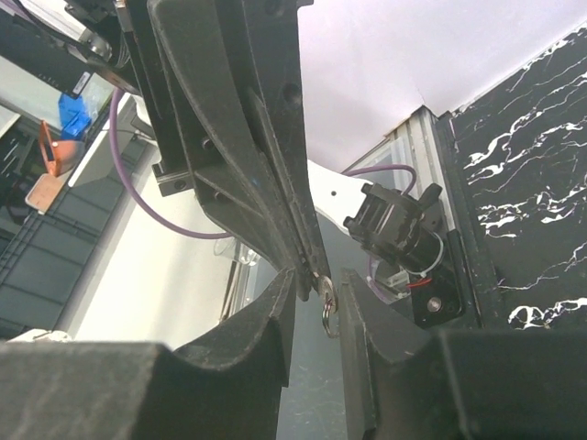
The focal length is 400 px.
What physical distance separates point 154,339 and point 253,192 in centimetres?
230.5

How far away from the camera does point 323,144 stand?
2.647 feet

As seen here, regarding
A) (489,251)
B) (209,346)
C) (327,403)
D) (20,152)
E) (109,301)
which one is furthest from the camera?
(20,152)

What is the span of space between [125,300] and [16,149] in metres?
1.207

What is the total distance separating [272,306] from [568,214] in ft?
1.443

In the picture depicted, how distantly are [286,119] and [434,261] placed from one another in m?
0.403

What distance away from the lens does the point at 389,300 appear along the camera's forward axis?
57.0 cm

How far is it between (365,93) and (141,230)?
207.1cm

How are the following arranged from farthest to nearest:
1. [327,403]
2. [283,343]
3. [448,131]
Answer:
[448,131] → [327,403] → [283,343]

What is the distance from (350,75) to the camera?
69.0cm

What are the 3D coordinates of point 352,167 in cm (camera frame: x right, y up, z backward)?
(12.7, 11.2, -83.8)

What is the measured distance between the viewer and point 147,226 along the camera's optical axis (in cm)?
250.9

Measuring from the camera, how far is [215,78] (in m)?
0.149

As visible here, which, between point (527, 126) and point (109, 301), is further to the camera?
point (109, 301)

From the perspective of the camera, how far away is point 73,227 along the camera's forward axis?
86.91 inches

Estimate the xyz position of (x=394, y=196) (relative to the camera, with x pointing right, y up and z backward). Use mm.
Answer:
(119, 27, -460)

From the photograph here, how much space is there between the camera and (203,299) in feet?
8.333

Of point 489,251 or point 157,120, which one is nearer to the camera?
point 157,120

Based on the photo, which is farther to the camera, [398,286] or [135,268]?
[135,268]

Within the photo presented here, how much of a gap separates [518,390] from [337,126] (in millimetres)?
770

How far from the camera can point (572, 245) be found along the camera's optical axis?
15.54 inches

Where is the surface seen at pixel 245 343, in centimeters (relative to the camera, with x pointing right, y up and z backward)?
(-0.9, -2.4, -7.7)

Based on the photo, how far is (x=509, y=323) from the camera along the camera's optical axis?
411mm
